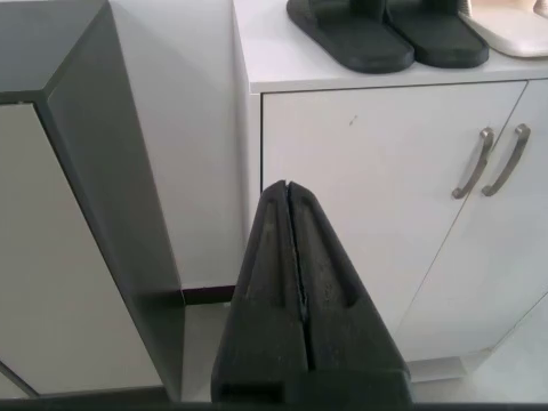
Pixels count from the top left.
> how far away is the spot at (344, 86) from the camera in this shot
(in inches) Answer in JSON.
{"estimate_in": 11.0}
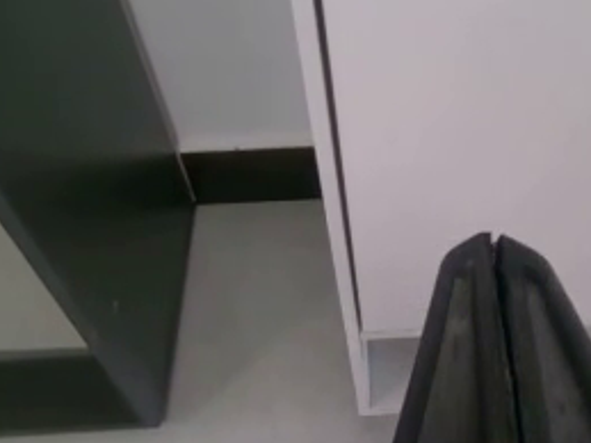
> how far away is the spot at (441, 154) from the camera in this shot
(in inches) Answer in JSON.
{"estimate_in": 14.0}
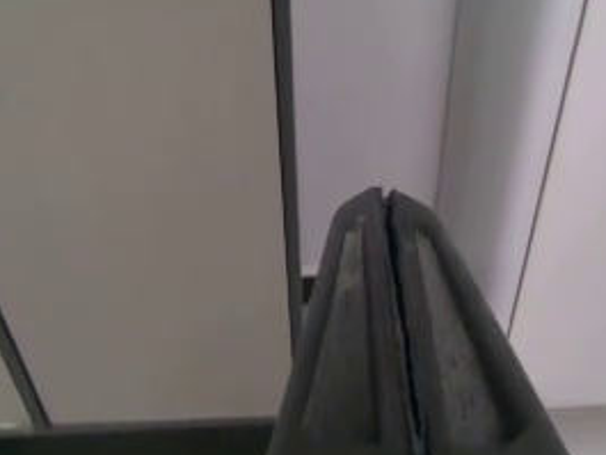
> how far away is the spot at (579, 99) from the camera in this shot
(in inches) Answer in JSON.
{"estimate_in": 17.8}
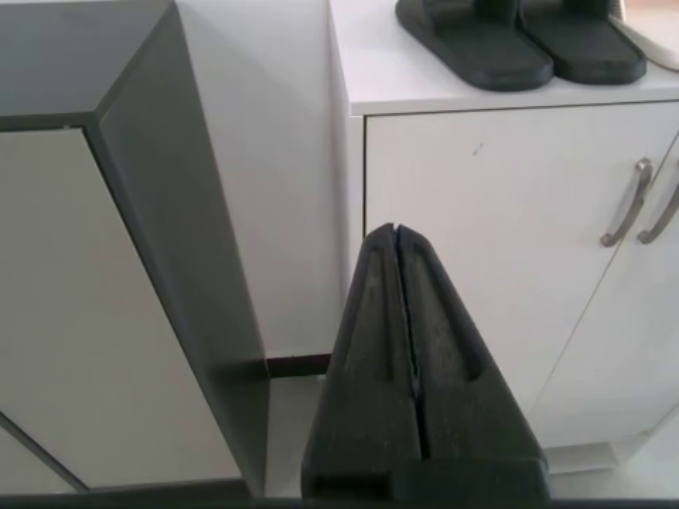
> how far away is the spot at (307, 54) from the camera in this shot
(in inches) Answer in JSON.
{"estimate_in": 19.5}
